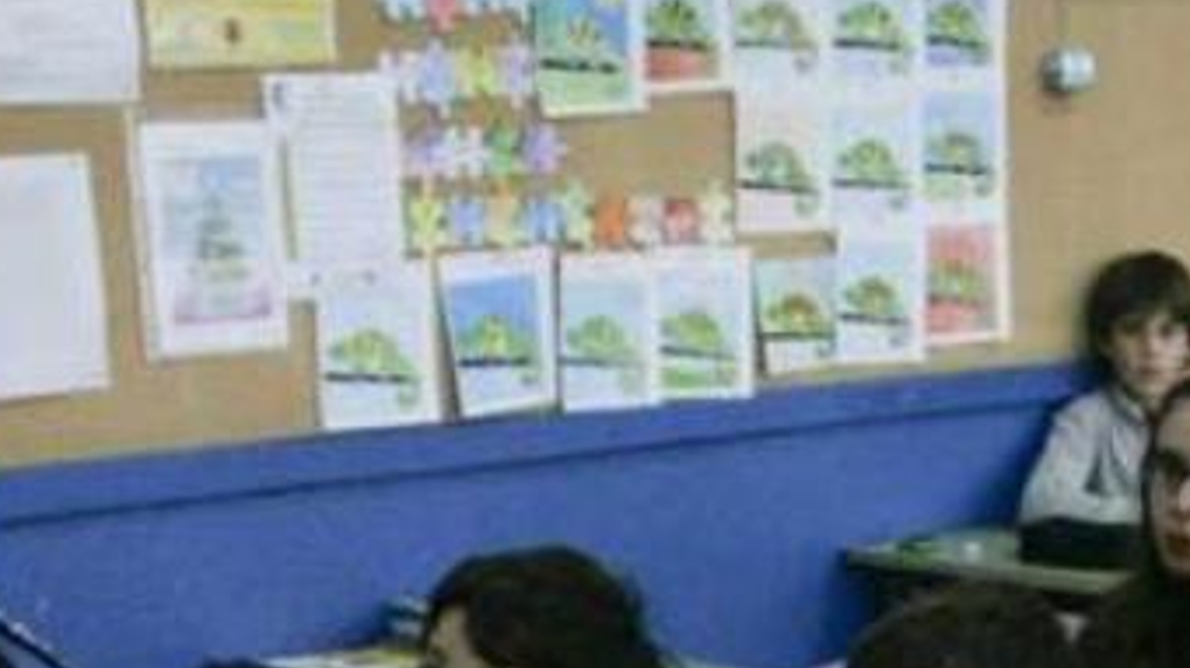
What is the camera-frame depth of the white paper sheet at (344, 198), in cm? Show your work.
Edges: (324, 70), (361, 274)
True size across the view ~ 31.9 cm
Apparent size = sqrt((361 - 324)**2 + (274 - 70)**2) = 207 px
Focal length ~ 2370 px
Distance from the camera = focal length * true size / apparent size = 2370 * 31.9 / 207 = 365.2 cm
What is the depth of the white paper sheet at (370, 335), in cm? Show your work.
Edges: (378, 267), (378, 428)
True size across the view ~ 25.3 cm
Apparent size = 428 - 267 = 161 px
Distance from the camera = focal length * true size / apparent size = 2370 * 25.3 / 161 = 372.4 cm
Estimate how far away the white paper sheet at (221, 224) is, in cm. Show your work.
Edges: (200, 119), (220, 357)
True size across the view ~ 35.6 cm
Apparent size = sqrt((220 - 200)**2 + (357 - 119)**2) = 239 px
Distance from the camera = focal length * true size / apparent size = 2370 * 35.6 / 239 = 353.0 cm
